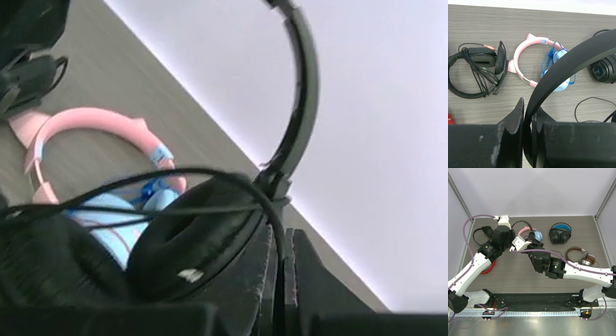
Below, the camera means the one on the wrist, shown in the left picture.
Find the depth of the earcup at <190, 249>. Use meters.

0.193 meters

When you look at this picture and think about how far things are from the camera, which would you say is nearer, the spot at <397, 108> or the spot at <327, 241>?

the spot at <397, 108>

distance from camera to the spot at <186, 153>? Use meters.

0.684 meters

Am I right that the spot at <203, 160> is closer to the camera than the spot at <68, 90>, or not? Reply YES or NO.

NO

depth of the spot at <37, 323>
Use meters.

0.036 meters

